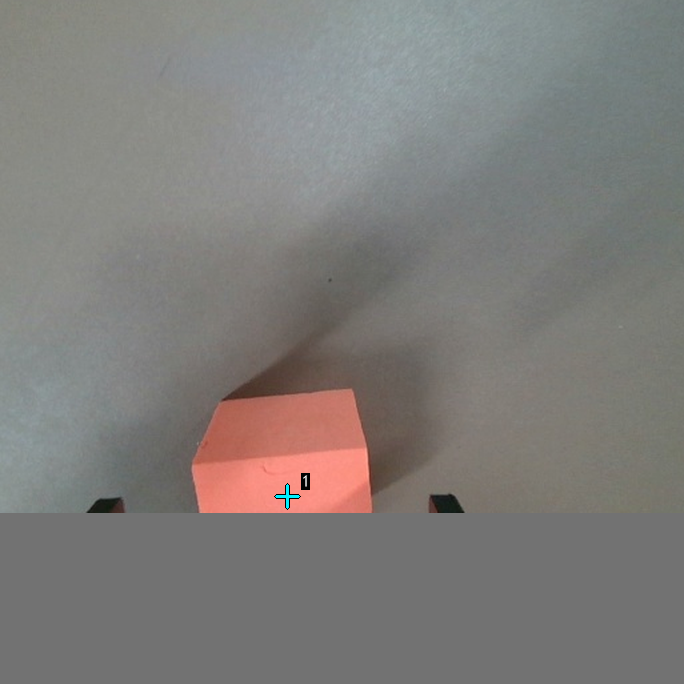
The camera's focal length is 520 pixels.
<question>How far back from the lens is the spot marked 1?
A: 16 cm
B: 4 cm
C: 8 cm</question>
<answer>A</answer>
